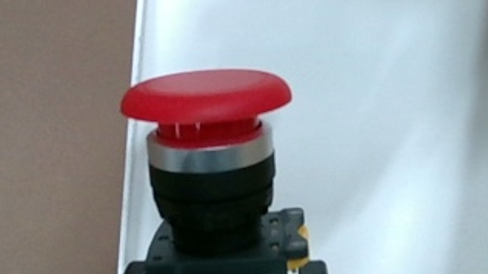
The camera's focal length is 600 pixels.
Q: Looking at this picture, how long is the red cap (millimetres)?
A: 37mm
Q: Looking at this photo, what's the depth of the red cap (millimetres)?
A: 130mm
